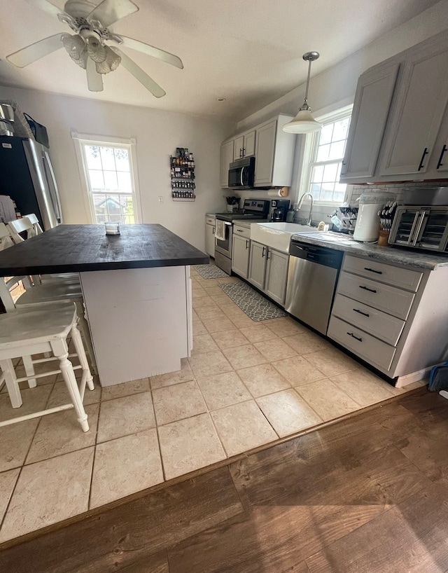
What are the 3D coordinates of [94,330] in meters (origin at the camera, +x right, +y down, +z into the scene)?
(-0.81, 0.28, 1.49)

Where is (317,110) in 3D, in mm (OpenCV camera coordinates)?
(1107, -2086, 2818)

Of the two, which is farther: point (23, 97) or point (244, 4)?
point (23, 97)

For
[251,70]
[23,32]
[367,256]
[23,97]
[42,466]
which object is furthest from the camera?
[23,97]

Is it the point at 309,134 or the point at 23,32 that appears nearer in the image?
the point at 23,32

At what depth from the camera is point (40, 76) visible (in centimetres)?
296

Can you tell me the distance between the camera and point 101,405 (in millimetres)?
1510

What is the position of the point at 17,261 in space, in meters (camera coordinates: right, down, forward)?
(-0.98, -0.12, 1.13)

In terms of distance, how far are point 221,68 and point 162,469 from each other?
11.9 feet

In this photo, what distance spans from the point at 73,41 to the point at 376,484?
303 centimetres

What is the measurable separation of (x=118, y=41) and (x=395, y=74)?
1.96m

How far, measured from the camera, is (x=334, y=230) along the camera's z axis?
258 centimetres

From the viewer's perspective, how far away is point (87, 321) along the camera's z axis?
151cm

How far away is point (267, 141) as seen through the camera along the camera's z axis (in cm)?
330

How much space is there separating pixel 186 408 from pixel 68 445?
643mm

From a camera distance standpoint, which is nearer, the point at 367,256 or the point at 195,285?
the point at 367,256

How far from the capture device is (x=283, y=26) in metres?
1.97

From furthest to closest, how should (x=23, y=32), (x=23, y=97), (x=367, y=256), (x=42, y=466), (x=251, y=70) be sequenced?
(x=23, y=97) → (x=251, y=70) → (x=23, y=32) → (x=367, y=256) → (x=42, y=466)

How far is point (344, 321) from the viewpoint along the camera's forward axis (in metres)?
2.02

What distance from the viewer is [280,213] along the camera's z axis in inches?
133

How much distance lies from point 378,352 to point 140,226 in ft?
7.96

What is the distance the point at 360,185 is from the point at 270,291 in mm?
1473

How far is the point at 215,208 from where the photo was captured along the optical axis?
498 centimetres
